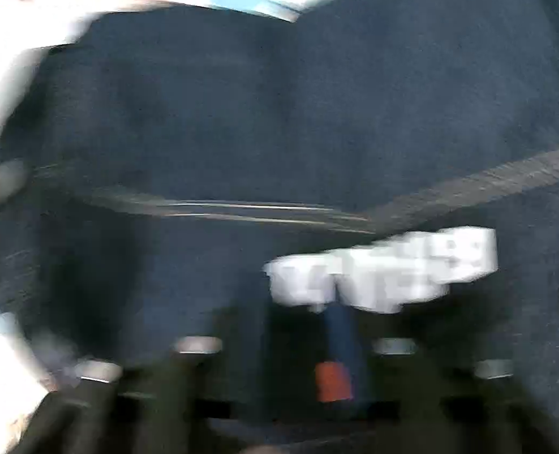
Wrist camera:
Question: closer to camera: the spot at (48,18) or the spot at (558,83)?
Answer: The spot at (558,83).

